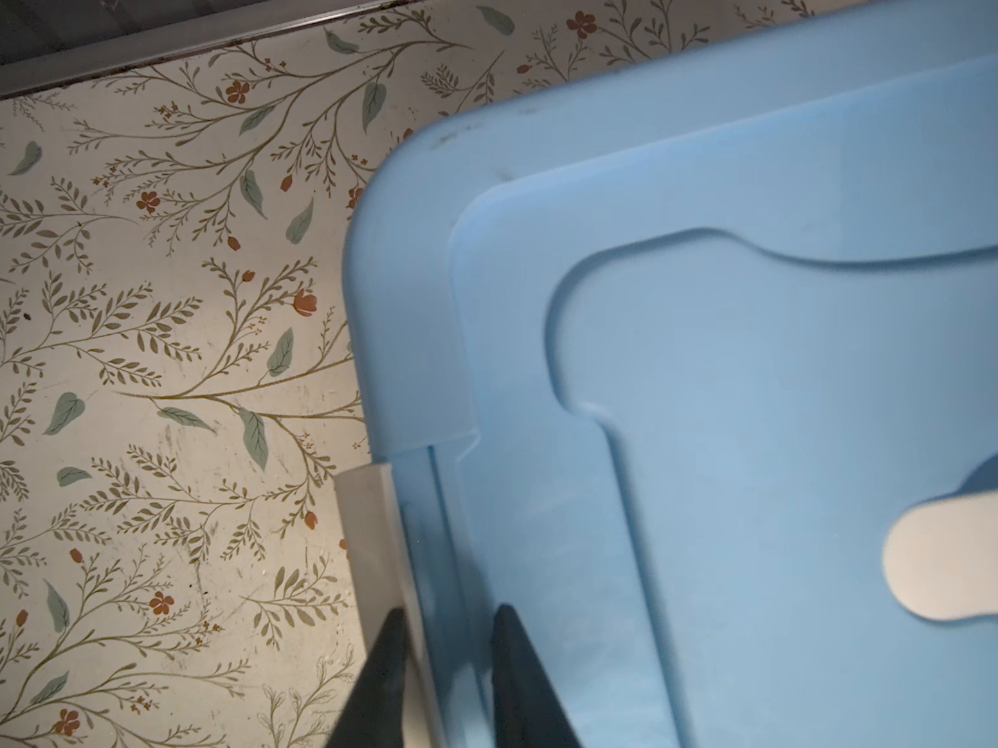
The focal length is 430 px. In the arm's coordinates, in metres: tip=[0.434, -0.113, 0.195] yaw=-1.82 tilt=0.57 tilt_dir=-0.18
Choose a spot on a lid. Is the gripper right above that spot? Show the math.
Lid: at (708, 274)
Where the gripper would land: (446, 633)
Error right in the picture: about 0.062 m
Error up in the picture: about 0.074 m
Picture right, in the arm's axes = (cos(yaw), sin(yaw)) = (cos(-1.82), sin(-1.82)) = (-0.247, -0.969)
Picture up, in the arm's axes = (-sin(yaw), cos(yaw)) = (0.969, -0.247)
Move = error right * picture right + error up * picture up = 0.062 * (-0.247, -0.969) + 0.074 * (0.969, -0.247) = (0.056, -0.078) m
Target = tip + move = (0.434, -0.113) + (0.056, -0.078) = (0.490, -0.191) m
Length of the move = sqrt(0.056^2 + (-0.078)^2) = 0.096 m
Lined up (within 0.02 m)? 0.096 >= 0.02, so no
